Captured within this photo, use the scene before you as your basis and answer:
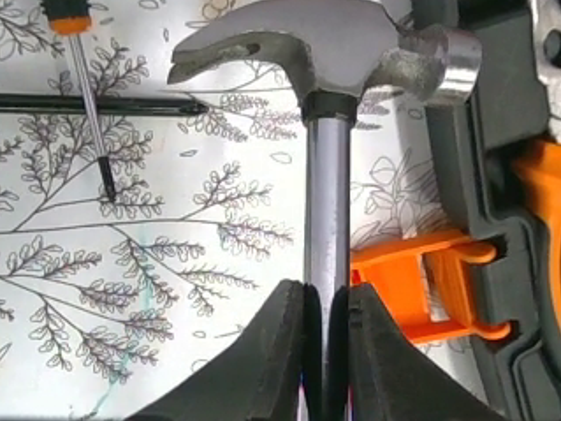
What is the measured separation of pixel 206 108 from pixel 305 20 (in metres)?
0.06

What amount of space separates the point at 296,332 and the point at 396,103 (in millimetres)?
124

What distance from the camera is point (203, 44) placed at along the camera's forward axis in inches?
6.30

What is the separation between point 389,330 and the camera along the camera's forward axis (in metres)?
0.11

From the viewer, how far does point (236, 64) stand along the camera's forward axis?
0.682 ft

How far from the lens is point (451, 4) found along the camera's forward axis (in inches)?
7.28

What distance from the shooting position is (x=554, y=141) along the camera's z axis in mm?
215

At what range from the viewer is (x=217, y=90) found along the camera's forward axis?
0.21 m

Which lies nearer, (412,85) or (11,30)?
(412,85)

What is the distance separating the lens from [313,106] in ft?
0.51

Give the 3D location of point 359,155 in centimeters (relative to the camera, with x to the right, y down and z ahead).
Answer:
(2.6, -1.8, 22.5)

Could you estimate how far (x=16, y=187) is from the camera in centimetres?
20.3

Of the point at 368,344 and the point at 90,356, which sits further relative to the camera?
the point at 90,356

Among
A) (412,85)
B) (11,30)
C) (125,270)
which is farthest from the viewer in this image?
(125,270)

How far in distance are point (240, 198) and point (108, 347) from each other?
0.06 m

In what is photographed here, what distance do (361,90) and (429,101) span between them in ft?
0.07

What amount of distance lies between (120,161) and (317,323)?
9.6 centimetres

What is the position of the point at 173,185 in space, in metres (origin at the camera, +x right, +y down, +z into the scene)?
(-0.033, -0.008, 0.213)

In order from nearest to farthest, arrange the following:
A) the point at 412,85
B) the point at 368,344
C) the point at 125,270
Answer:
the point at 368,344 → the point at 412,85 → the point at 125,270

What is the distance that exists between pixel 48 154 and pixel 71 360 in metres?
0.07

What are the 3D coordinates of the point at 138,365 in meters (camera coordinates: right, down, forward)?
(-0.046, 0.050, 0.225)

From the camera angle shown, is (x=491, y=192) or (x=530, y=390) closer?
(x=491, y=192)

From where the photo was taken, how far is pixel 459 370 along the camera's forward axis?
0.26 m
